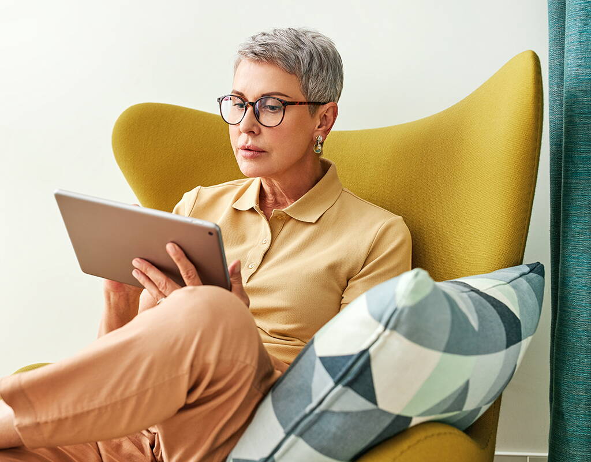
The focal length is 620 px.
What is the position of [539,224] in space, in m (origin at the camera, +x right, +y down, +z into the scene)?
(0.75, -0.02, 1.88)

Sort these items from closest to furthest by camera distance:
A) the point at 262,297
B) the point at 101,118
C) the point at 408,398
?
the point at 408,398, the point at 262,297, the point at 101,118

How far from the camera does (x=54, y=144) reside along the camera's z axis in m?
2.09

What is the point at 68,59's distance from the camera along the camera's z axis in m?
2.05

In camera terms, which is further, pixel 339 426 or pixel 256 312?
pixel 256 312

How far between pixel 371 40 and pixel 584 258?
1014 mm

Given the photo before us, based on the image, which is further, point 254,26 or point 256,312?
point 254,26

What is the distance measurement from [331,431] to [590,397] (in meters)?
0.64

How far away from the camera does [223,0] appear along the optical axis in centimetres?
197

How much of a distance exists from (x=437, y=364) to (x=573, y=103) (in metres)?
0.67

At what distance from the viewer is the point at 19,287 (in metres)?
2.15

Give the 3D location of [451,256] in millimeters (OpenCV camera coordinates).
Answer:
(344, 57, 1357)

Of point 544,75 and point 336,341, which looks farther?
point 544,75

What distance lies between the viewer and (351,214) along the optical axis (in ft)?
4.75

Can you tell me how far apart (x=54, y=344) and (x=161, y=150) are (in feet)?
2.97

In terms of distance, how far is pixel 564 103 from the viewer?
1220 millimetres

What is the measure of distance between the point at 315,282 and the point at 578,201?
55cm

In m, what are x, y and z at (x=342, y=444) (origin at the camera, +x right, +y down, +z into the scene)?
(0.06, 0.29, 0.83)

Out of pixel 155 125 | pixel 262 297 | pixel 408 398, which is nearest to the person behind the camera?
pixel 408 398

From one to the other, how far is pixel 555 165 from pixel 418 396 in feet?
2.44

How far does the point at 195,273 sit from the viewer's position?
1107mm

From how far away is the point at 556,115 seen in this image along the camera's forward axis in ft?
4.41

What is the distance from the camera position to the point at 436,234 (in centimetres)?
142
